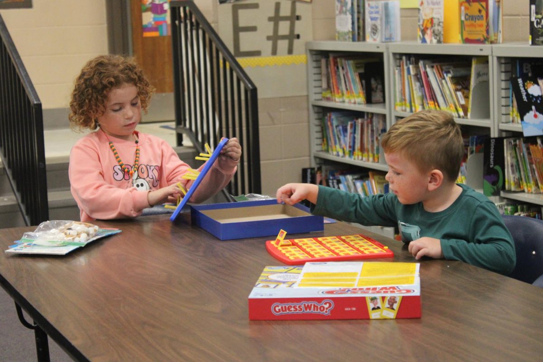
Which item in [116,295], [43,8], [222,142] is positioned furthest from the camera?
[43,8]

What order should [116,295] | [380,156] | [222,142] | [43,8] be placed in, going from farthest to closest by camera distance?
[43,8] → [380,156] → [222,142] → [116,295]

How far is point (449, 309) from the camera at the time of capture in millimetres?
1315

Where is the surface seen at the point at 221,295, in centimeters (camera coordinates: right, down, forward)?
(-10, 22, 145)

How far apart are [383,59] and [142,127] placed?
6.29 feet

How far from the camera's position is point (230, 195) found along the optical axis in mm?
3881

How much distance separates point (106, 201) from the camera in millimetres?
2217

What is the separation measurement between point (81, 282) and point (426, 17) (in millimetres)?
2771

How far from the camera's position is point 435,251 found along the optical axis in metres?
1.62

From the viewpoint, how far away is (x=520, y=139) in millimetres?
3443

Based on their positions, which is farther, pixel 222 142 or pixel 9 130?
pixel 9 130

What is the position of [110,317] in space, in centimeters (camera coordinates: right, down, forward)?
(-29, 25, 136)

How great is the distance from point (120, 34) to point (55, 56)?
50 cm

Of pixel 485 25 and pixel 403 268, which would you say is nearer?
pixel 403 268

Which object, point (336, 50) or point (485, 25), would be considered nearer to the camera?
point (485, 25)

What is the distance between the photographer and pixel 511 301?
1.35 m

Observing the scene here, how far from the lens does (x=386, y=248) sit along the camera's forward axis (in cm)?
169

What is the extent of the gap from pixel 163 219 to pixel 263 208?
31cm

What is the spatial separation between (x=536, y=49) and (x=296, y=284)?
2.22 metres

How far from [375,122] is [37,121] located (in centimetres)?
200

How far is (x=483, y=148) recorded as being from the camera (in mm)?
3572

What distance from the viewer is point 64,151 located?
4453 mm

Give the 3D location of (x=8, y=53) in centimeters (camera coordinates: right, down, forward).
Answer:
(-129, -63, 369)
